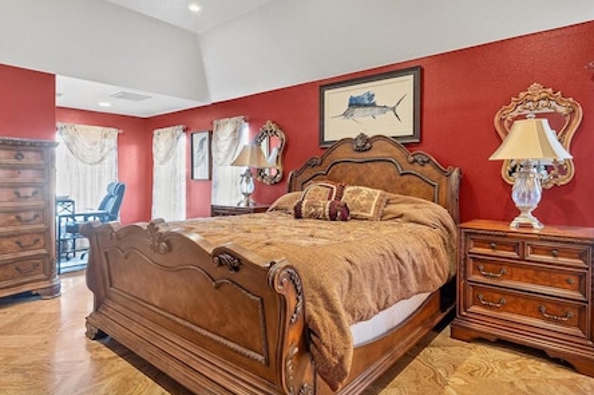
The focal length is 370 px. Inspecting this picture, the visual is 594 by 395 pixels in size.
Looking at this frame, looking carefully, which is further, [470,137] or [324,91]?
[324,91]

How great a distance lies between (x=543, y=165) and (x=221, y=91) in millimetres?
4190

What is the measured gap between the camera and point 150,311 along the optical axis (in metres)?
2.37

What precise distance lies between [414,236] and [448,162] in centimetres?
127

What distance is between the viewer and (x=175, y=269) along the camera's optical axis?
6.81ft

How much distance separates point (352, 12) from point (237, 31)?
61.1 inches

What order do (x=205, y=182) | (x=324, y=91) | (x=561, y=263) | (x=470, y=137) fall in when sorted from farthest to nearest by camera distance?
1. (x=205, y=182)
2. (x=324, y=91)
3. (x=470, y=137)
4. (x=561, y=263)

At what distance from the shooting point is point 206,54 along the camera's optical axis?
499 cm

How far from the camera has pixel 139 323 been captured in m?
2.43

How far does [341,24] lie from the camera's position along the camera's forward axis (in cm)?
362

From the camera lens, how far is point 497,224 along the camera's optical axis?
2.82m

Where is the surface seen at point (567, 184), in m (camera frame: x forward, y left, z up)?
(2.80, -2.13, 0.11)

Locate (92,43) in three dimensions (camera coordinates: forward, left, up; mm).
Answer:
(4150, 2283, 1735)

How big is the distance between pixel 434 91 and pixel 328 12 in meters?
1.31

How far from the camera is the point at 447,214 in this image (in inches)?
120

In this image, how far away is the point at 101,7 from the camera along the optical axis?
13.1 ft

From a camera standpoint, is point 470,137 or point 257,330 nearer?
point 257,330

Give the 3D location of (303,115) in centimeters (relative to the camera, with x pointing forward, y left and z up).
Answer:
(455, -8, 103)

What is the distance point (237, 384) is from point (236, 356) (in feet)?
0.39

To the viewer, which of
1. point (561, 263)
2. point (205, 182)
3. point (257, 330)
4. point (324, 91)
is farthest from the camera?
point (205, 182)

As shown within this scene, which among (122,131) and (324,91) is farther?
(122,131)

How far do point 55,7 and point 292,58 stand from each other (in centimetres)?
246

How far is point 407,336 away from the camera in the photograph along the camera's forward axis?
94.3 inches
